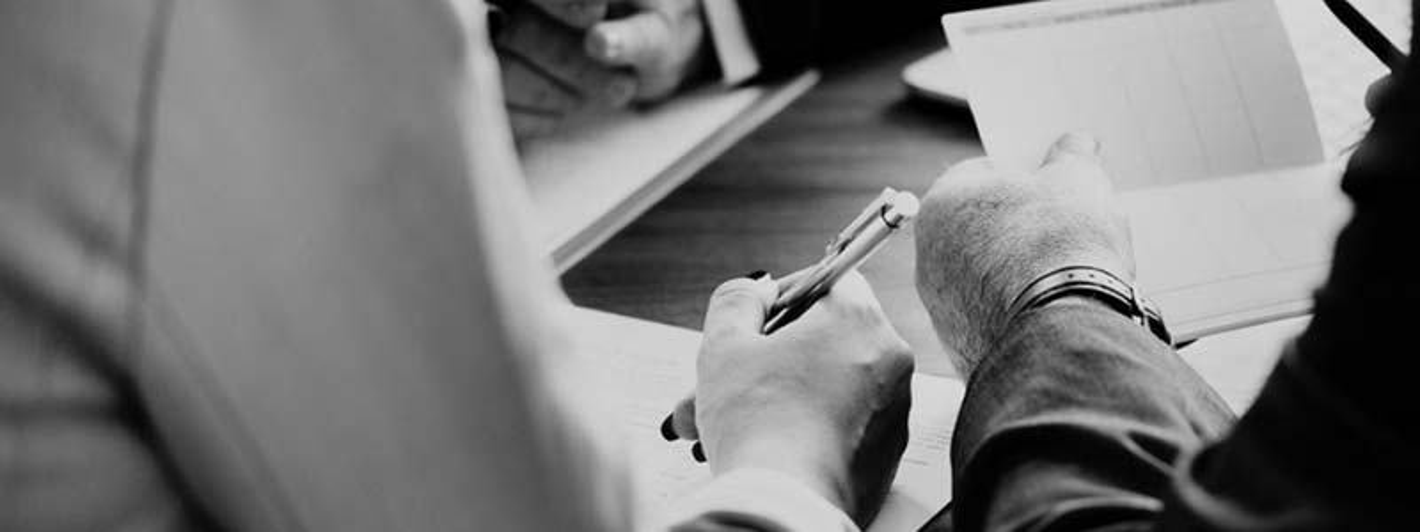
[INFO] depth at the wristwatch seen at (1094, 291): 925 mm
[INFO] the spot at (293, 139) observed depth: 670 mm
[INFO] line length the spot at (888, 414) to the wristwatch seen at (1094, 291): 111 mm
